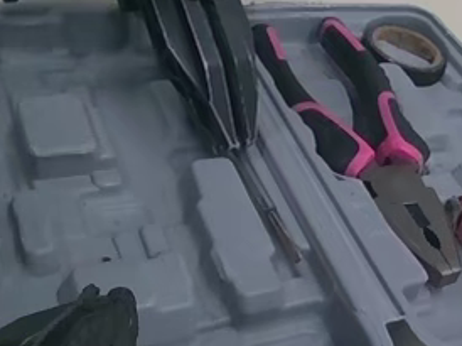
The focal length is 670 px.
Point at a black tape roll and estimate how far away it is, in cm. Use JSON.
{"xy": [397, 43], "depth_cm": 36.0}
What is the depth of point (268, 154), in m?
0.260
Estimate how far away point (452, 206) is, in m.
0.273
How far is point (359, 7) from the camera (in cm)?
35.0
